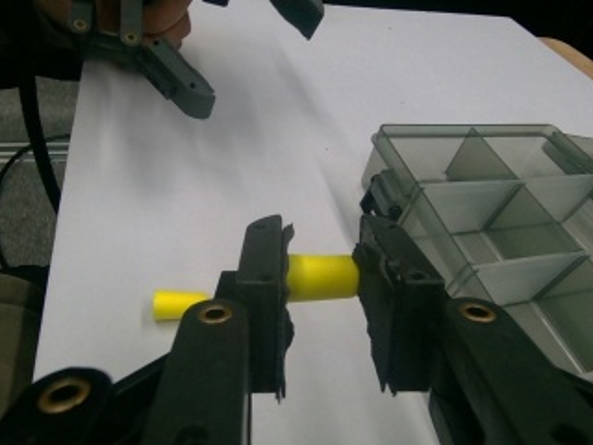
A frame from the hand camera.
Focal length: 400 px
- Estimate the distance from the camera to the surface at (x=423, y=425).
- 16.2 cm
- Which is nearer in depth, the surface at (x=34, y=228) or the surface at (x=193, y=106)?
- the surface at (x=193, y=106)
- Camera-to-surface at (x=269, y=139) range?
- 27.1 cm
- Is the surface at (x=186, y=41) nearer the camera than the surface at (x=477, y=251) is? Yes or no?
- no
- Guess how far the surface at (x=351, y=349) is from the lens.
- 17.8 cm
